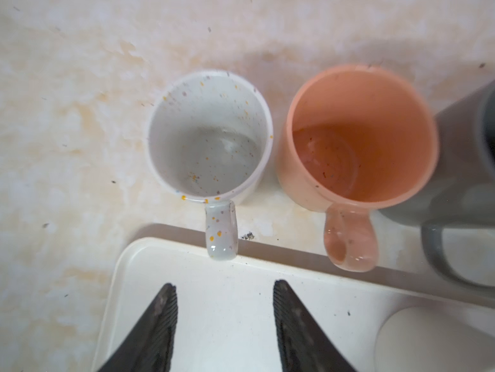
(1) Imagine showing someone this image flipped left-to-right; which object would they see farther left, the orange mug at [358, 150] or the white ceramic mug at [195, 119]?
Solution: The orange mug
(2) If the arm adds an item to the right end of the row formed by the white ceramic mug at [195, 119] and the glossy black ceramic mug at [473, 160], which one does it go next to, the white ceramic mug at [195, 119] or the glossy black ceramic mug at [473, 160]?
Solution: The glossy black ceramic mug
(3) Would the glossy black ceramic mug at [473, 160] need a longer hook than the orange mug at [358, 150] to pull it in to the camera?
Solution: No
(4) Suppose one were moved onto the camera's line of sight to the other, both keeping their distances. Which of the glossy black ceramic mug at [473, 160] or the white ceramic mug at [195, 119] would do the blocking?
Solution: The glossy black ceramic mug
